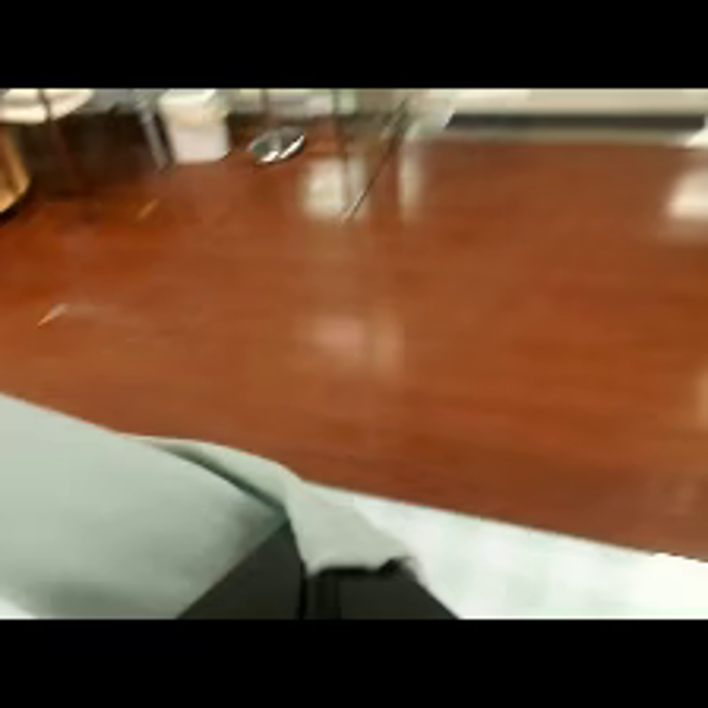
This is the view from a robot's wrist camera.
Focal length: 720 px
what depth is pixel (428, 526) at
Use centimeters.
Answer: 80.6
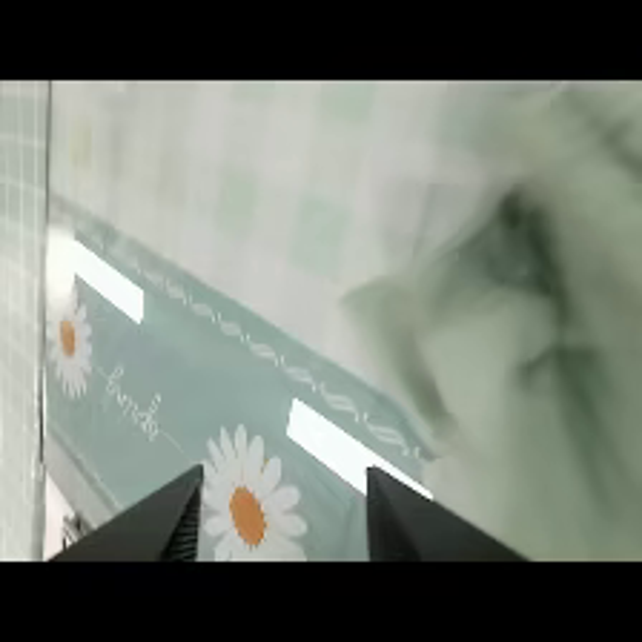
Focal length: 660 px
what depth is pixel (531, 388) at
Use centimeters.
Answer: 24.8
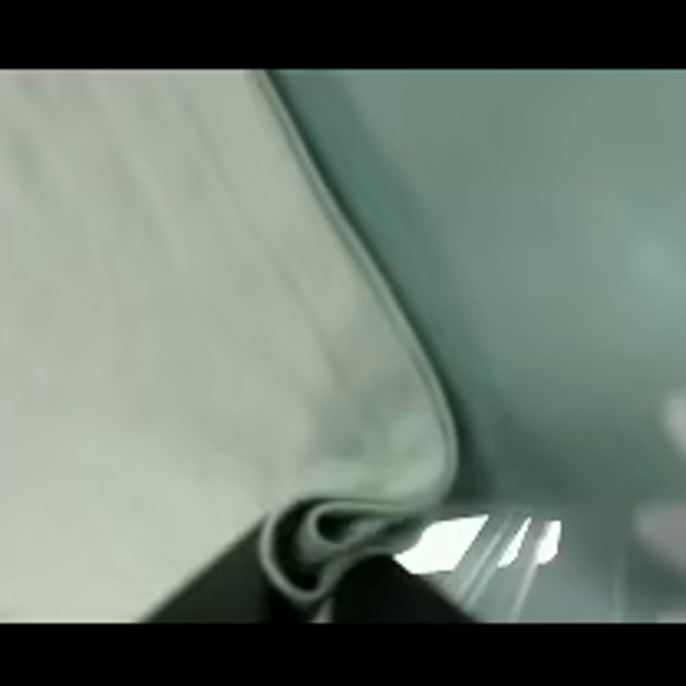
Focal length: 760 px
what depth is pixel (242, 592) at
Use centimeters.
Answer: 13.9
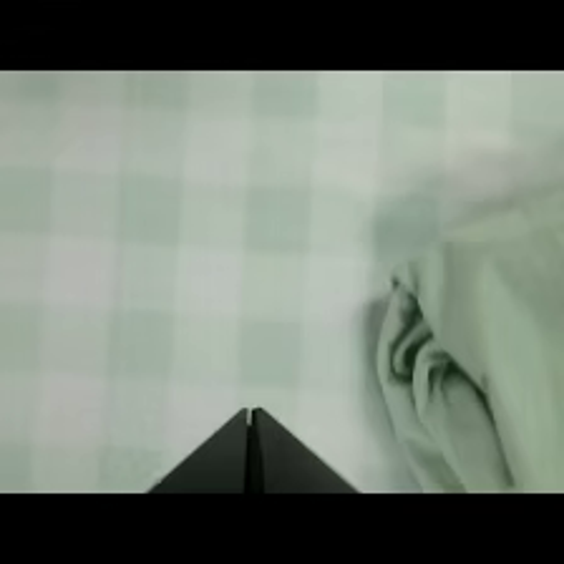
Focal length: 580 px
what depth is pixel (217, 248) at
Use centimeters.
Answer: 36.3
